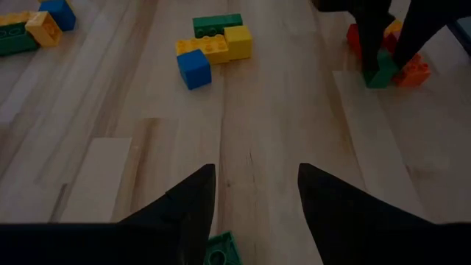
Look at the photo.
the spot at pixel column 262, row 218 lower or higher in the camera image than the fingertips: lower
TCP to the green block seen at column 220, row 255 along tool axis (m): 0.036
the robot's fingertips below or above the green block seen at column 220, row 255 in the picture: above
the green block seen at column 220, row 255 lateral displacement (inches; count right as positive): -0.9
